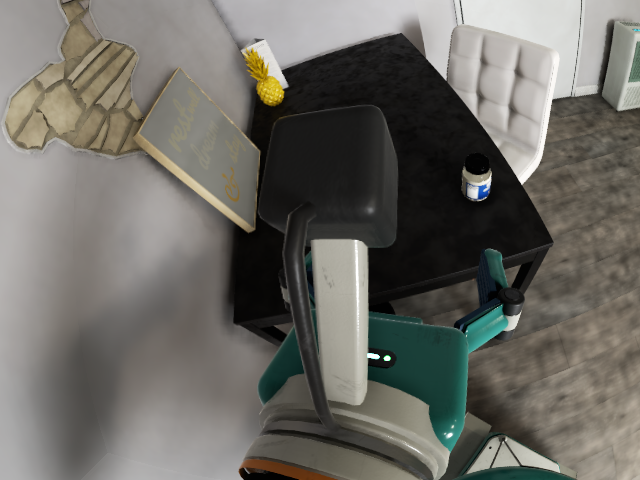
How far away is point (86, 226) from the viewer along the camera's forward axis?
36.7cm

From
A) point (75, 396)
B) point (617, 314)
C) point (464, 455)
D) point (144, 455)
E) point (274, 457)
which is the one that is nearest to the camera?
point (274, 457)

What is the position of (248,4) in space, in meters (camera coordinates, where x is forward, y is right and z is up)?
(1.032, -0.299, 0.983)

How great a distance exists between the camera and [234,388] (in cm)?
61.2

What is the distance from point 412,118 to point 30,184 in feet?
2.778

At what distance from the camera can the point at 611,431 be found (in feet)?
2.160

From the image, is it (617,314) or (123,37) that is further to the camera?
(617,314)

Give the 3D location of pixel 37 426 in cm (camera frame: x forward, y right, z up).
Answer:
(20.3, -31.5, -20.8)

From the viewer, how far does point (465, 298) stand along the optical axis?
1197 mm

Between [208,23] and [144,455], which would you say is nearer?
[144,455]

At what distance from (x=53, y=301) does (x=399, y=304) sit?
1.222 m

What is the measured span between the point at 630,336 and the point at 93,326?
66.36 inches

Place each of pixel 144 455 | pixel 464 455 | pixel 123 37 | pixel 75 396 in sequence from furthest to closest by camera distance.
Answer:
pixel 464 455, pixel 123 37, pixel 144 455, pixel 75 396

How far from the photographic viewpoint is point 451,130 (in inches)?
28.24

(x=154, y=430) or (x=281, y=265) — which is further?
(x=281, y=265)

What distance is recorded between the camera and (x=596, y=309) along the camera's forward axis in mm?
932

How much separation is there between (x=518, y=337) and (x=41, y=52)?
1574mm

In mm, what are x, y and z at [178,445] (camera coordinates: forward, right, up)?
(402, -232, -337)

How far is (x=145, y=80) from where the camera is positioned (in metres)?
0.553

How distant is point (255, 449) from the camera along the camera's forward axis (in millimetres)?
77

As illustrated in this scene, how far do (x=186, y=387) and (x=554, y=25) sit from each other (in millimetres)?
2281

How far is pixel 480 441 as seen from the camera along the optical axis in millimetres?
769

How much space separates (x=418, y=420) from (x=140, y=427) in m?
0.456
